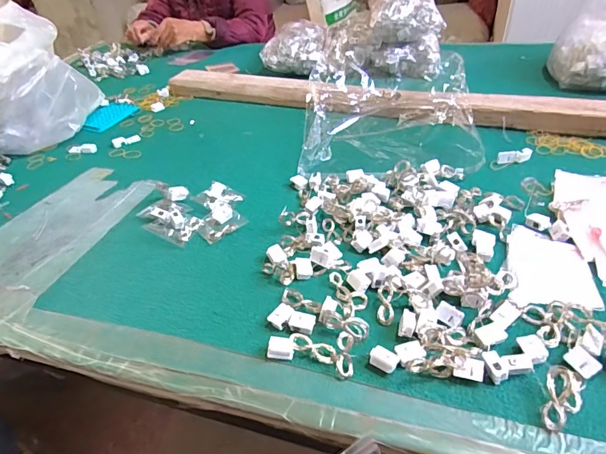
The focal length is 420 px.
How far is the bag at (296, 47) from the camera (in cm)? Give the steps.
Opposite edges: (261, 50), (322, 49)
Real size ≈ 16.8 cm
Size in pixels = √((322 − 261)² + (50 − 49)²) = 61 px
Distance = focal length × real size ÷ size in pixels = 420 × 16.8 ÷ 61 = 115.7 cm
